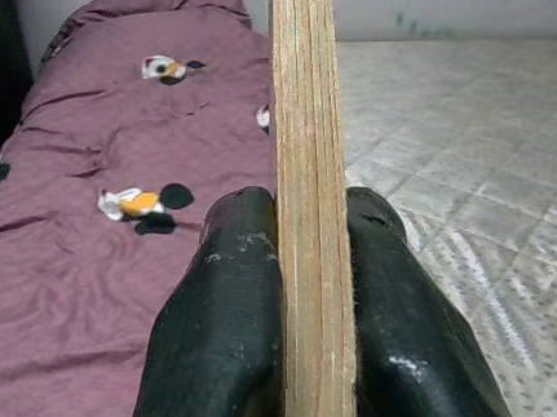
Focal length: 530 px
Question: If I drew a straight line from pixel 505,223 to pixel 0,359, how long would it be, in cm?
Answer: 64.5 cm

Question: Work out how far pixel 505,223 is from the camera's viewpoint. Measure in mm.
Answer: 745 mm

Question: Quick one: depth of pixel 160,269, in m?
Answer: 0.624 m

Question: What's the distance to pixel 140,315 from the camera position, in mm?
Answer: 563 mm

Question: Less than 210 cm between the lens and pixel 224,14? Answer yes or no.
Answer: Yes

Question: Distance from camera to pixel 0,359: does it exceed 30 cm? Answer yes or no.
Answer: Yes

